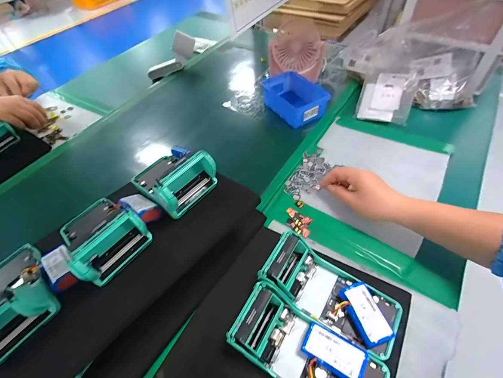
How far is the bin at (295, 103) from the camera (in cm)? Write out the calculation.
Edges: (270, 76), (319, 118)
Physical size ≈ 15.0 cm
Size in pixels = √((319 - 270)² + (118 - 76)²) = 65 px
Focal length ≈ 260 px
Distance from the camera = focal length × physical size / size in pixels = 260 × 15.0 / 65 = 60.0 cm
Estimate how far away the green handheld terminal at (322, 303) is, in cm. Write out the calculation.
Edges: (270, 253), (395, 337)
Physical size ≈ 19.2 cm
Size in pixels = √((395 - 270)² + (337 - 253)²) = 151 px
Distance from the camera = focal length × physical size / size in pixels = 260 × 19.2 / 151 = 33.1 cm
